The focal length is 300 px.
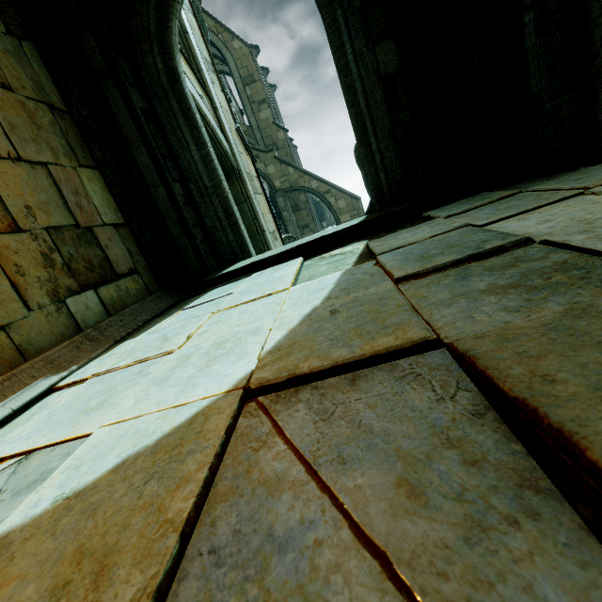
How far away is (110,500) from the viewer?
93 cm

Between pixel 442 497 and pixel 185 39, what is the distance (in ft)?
34.3

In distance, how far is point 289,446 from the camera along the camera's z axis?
36.1 inches

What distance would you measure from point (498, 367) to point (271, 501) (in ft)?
2.23

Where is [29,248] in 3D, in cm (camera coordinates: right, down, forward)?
(-262, -50, 290)

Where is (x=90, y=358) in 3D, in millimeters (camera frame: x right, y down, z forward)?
(-1964, 541, 2812)

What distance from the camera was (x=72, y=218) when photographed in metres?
3.49

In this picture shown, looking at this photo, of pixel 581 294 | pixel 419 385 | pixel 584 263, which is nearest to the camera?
pixel 419 385

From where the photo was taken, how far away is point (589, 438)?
1.60 ft

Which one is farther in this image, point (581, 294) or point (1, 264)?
point (1, 264)

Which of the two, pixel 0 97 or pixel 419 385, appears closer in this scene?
pixel 419 385

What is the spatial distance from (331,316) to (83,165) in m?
4.18

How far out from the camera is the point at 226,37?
23.9 meters

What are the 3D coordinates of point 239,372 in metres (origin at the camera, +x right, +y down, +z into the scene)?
(-0.30, 0.35, 1.45)

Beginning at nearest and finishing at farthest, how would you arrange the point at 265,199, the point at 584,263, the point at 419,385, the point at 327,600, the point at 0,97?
1. the point at 327,600
2. the point at 419,385
3. the point at 584,263
4. the point at 0,97
5. the point at 265,199

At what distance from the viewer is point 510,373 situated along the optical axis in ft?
2.43

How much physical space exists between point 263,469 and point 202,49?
38.1 ft

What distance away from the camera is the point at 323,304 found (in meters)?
1.97

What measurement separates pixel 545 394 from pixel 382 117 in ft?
16.3

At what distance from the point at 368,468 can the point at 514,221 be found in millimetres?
2321

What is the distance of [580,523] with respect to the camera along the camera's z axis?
506 millimetres

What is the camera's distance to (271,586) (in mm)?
582

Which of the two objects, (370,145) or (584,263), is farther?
(370,145)
